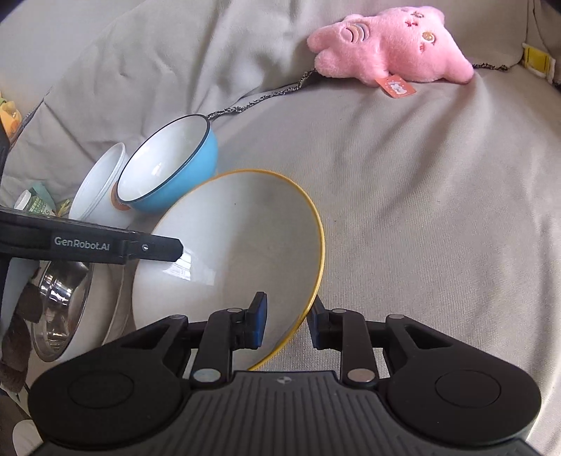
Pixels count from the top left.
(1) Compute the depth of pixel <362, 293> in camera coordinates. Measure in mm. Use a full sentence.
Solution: Seen from the camera, pixel <362, 293> lies at a depth of 189 mm.
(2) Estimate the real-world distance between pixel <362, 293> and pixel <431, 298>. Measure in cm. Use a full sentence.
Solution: The straight-line distance between pixel <362, 293> and pixel <431, 298> is 5.4 cm.
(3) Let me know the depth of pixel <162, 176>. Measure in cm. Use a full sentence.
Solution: From the lens, pixel <162, 176> is about 32.7 cm away.
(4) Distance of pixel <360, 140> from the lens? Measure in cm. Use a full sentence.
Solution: The distance between the lens and pixel <360, 140> is 26.5 cm.
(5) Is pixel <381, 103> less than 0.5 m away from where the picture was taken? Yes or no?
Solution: Yes.
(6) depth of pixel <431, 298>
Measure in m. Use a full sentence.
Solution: Pixel <431, 298> appears at a camera distance of 0.168 m.
